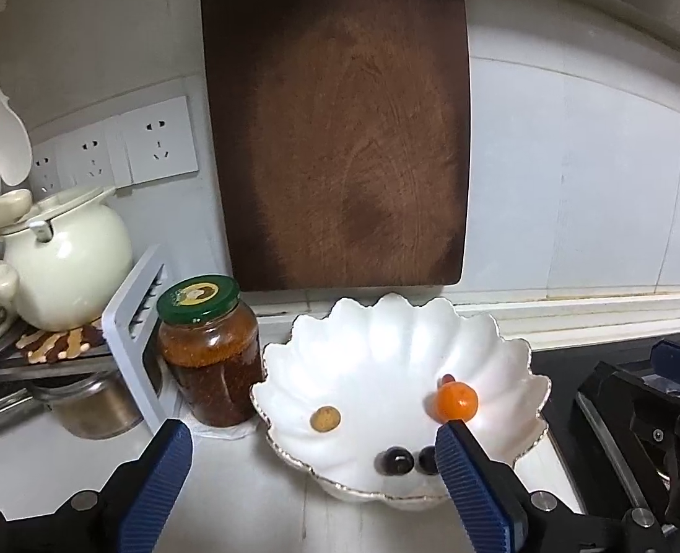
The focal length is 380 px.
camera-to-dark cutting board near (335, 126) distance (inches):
14.4
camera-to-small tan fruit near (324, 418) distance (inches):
13.7
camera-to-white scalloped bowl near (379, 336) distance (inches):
18.1
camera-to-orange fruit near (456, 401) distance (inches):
13.5
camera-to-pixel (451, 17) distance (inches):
12.3
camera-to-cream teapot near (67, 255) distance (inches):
11.4
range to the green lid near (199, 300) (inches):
13.0
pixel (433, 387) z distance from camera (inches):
16.0
